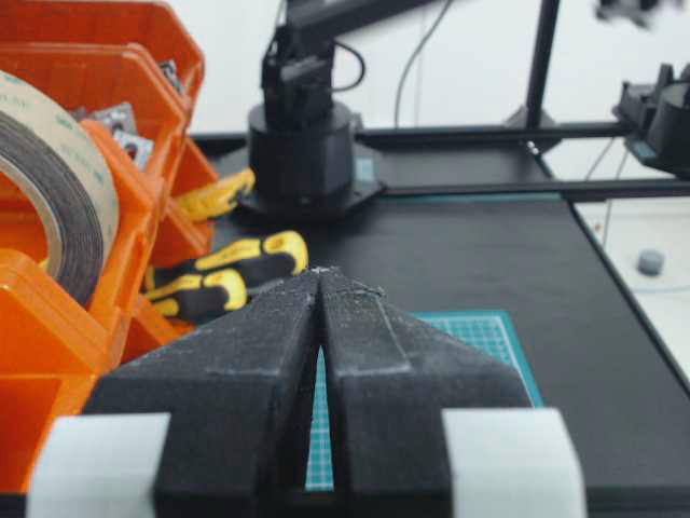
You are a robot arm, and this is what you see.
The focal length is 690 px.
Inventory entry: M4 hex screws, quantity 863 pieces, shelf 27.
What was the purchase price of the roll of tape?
The purchase price cannot be determined from the photograph.
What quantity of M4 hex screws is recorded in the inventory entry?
The recorded quantity is 863 pieces.
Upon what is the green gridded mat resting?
The black tabletop.
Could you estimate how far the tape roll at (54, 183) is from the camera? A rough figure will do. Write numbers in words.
Twenty-three centimetres
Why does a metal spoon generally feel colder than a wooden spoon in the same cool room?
Metal conducts heat away from the hand more rapidly than wood does.
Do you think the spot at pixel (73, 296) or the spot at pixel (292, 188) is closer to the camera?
The spot at pixel (73, 296)
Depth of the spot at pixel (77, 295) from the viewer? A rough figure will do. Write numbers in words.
Twenty-five centimetres
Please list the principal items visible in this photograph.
Orange bins, a roll of tape, yellow-and-black handled tools, a green gridded mat, a black table, robotic equipment and gripper fingers.
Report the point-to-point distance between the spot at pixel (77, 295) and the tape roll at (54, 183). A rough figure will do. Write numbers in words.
Five centimetres
